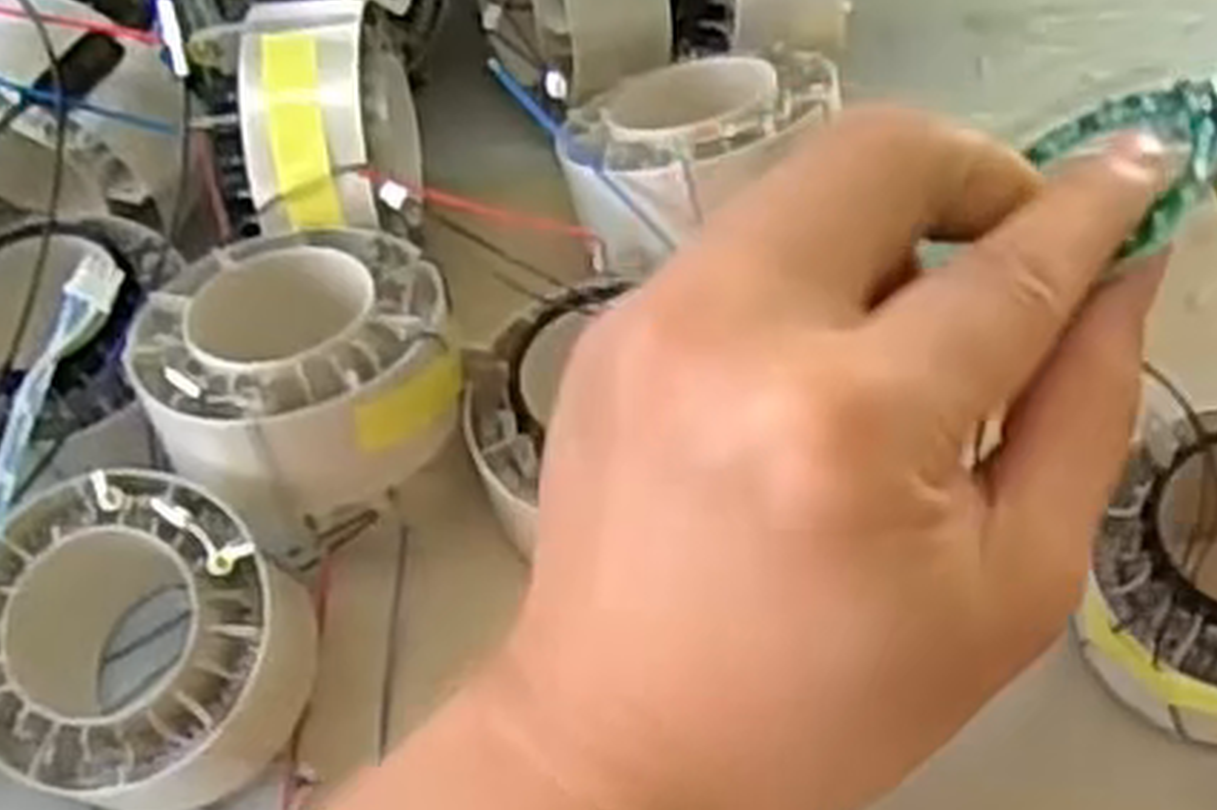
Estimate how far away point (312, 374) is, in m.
0.334
